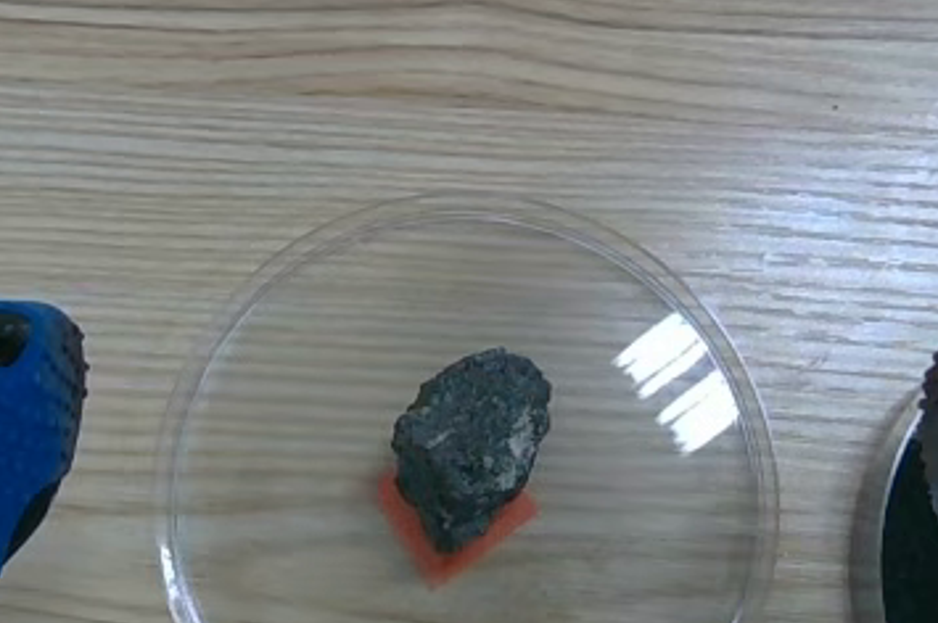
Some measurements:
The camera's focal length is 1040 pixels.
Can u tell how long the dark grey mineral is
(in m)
0.03
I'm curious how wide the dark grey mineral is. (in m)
0.02
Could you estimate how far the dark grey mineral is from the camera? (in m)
0.14
